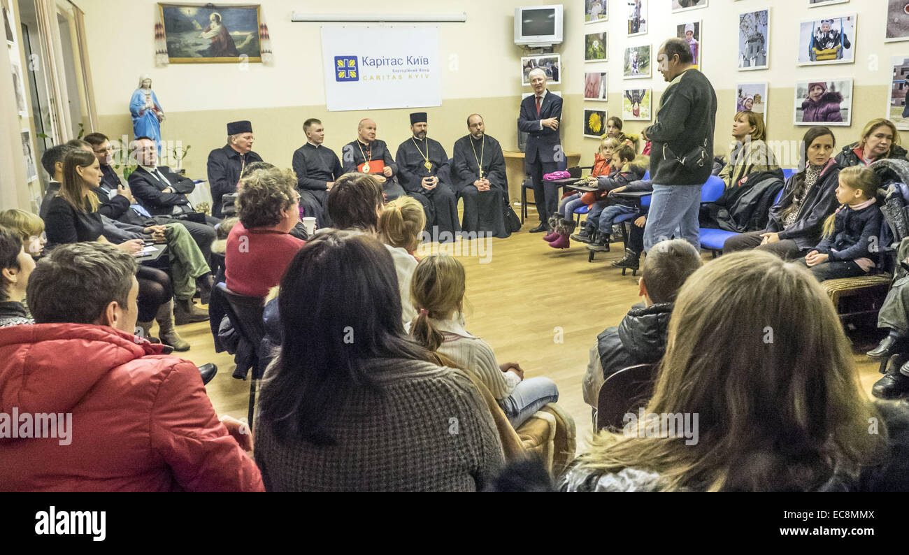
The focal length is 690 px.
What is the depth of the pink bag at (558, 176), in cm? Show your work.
Opposite edges: (542, 178), (570, 173)
Physical size ≈ 30.5 cm
Size in the image = √((570 − 542)² + (178 − 173)²) = 28 px
Distance from the camera = focal length × physical size / size in the image = 690 × 30.5 / 28 = 751.6 cm
